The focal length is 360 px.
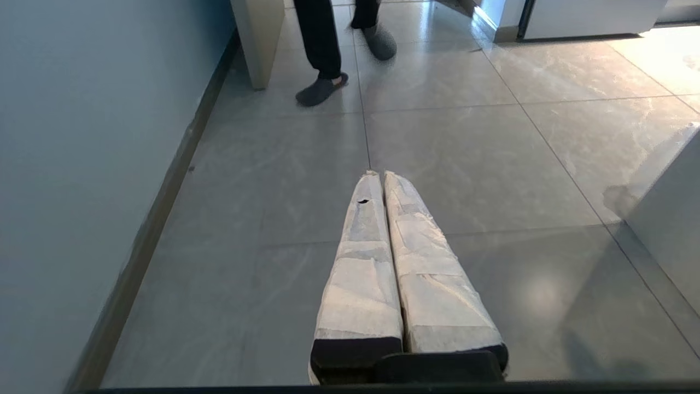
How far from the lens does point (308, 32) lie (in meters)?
1.34

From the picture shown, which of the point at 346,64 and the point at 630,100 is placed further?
the point at 346,64

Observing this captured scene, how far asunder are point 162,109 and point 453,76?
1.17 meters

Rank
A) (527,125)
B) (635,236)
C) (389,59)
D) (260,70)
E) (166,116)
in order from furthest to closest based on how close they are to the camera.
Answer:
(389,59) → (260,70) → (527,125) → (166,116) → (635,236)

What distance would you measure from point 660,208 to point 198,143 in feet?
4.55

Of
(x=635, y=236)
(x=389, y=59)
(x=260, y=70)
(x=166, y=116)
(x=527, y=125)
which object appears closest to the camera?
(x=635, y=236)

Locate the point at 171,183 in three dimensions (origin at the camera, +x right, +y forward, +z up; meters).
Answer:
(-0.543, 1.083, 0.063)

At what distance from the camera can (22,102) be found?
603 mm

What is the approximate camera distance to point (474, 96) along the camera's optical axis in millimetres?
1450

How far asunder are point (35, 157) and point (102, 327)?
14.59 inches

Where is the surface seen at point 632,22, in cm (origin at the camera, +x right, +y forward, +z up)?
(139.2, 173.0, 89.0)

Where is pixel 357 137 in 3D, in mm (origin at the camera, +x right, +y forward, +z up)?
(29, 1281, 239)

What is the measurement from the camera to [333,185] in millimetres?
1110

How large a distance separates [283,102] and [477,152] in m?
0.79

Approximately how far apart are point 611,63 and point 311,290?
170.6 centimetres

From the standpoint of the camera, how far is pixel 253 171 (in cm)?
116.8

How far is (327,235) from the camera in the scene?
0.97 meters

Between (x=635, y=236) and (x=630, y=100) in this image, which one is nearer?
(x=635, y=236)

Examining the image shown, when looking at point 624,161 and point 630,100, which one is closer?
point 624,161

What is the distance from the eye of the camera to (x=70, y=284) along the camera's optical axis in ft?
2.25

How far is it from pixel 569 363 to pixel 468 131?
2.669ft

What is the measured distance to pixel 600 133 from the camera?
4.077 feet

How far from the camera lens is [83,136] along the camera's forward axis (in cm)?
74.1
